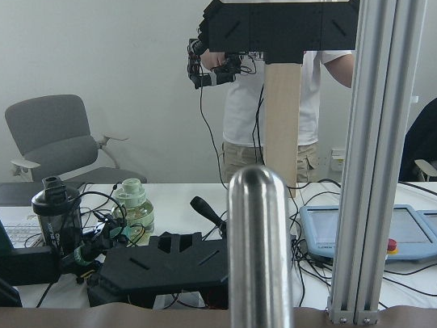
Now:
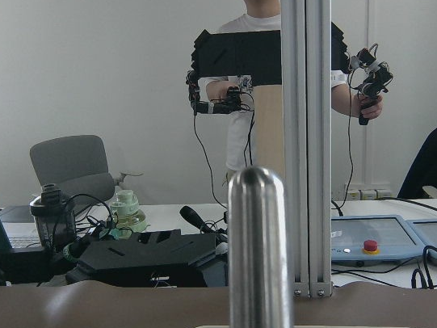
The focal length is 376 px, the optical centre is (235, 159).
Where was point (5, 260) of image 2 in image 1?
[8, 262]
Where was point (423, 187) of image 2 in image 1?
[415, 161]
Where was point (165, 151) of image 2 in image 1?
[151, 113]
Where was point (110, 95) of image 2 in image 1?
[90, 51]
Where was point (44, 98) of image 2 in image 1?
[16, 53]
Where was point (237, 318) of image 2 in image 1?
on the gripper
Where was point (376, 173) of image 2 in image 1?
hidden
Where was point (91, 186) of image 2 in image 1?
[74, 150]
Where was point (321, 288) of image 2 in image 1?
[368, 316]
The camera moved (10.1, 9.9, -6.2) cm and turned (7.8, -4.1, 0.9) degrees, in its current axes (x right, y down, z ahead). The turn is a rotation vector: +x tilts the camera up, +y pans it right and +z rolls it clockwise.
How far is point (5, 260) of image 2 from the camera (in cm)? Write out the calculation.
In image 1: (8, 262)
Lens distortion: small
Without the rotation = (8, 262) rotated by (-7.8, 4.1, -0.9) degrees = (36, 318)
Shift in y = 318 - 260 = 58 px
Pixels from centre = 318 - 159 = 159 px
Depth = (focal length * move down - pixels from centre * move ahead) / shift = (376 * 9.9 - 159 * (-6.2)) / 58 = (3722.4 - (-985.8)) / 58 = 4708.2 / 58 = 81.2 cm
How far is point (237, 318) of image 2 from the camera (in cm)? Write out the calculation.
In image 1: it moves with the camera, so can't triangulate
Depth ~ 10.2 cm
